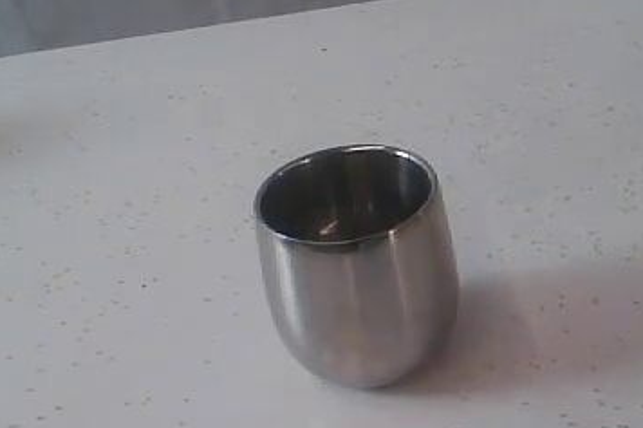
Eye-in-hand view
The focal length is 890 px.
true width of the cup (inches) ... 2.8
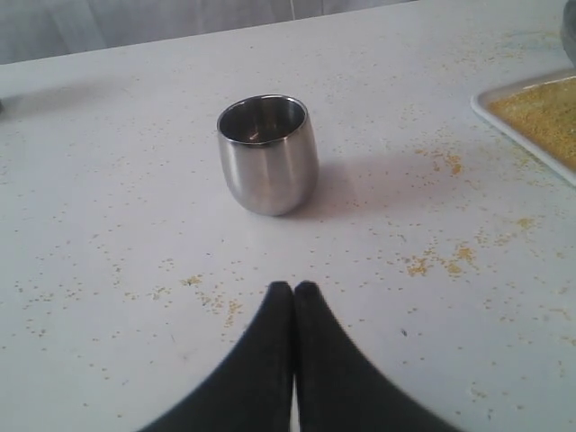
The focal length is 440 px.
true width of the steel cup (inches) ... 2.8
